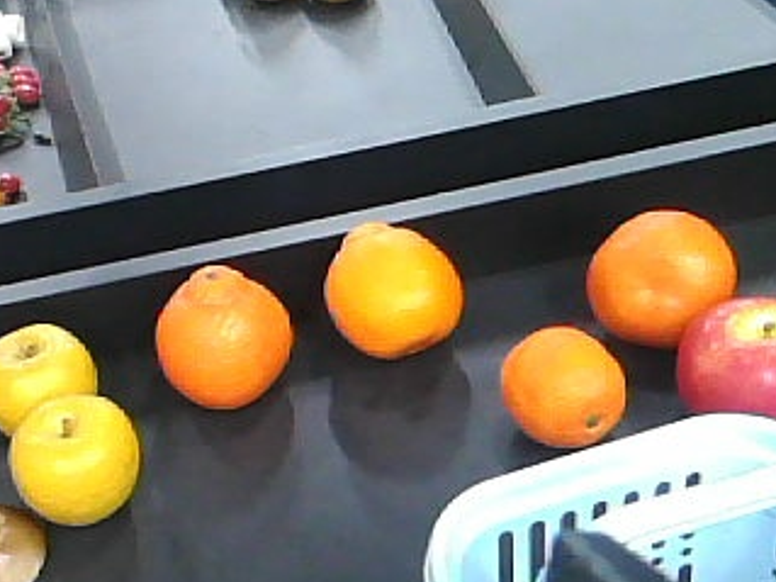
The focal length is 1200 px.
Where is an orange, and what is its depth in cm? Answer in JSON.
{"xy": [665, 269], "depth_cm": 77.1}
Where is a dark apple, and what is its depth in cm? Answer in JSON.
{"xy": [767, 356], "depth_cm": 69.0}
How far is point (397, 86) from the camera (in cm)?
114.5
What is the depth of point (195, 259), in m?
0.855
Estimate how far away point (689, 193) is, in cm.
89.2
